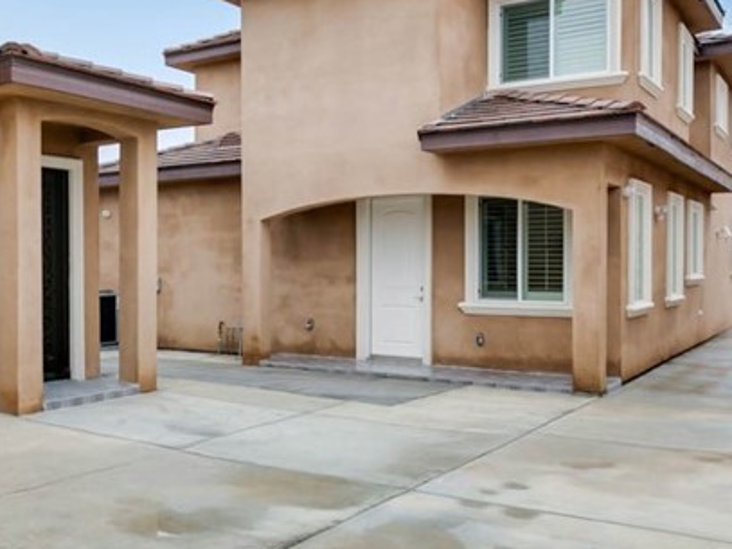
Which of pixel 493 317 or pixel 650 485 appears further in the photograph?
pixel 493 317

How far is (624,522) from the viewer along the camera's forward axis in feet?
17.4

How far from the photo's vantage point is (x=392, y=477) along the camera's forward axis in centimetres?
612

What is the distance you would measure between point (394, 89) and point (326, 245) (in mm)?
2801

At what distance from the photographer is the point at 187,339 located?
14.5 m

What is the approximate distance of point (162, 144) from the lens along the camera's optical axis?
19291 millimetres

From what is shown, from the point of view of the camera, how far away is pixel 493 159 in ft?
36.0

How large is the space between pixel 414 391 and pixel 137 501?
559 centimetres

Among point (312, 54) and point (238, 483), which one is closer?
point (238, 483)

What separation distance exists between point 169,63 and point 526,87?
8.00 metres

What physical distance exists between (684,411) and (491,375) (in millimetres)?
2550

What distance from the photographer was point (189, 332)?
14.5 metres

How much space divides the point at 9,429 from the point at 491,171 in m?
6.73

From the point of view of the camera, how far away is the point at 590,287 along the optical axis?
34.5 feet

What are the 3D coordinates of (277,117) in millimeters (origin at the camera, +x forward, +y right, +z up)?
(12412, -1398, 2394)

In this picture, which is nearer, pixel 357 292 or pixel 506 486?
pixel 506 486

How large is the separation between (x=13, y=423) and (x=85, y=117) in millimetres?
3297

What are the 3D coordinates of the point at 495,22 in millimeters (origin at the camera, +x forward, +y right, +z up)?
(12602, 1839, 3762)

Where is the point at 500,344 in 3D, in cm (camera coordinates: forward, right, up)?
(1173, 177, -96)

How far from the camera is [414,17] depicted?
11320mm

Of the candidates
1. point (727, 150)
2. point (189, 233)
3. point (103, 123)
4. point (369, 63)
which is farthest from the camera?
point (727, 150)

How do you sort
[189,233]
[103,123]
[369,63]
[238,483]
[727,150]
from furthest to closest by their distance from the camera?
[727,150] > [189,233] > [369,63] > [103,123] > [238,483]

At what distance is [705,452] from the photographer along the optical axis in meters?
7.42
